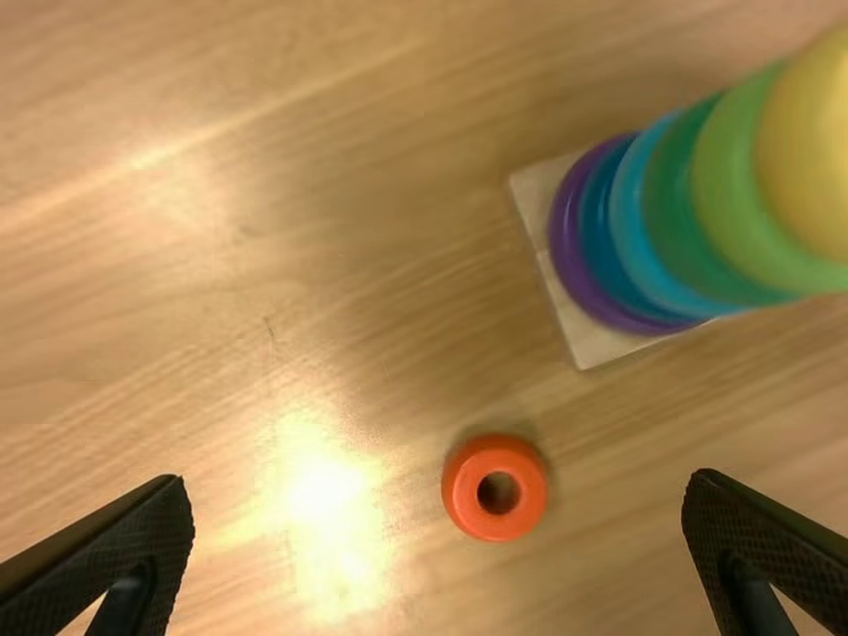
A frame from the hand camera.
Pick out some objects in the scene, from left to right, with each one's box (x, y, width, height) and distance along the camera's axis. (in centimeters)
- orange ring: [441, 435, 106, 107]; 20.6 cm
- rainbow stacking ring toy: [549, 25, 299, 312]; 10.9 cm

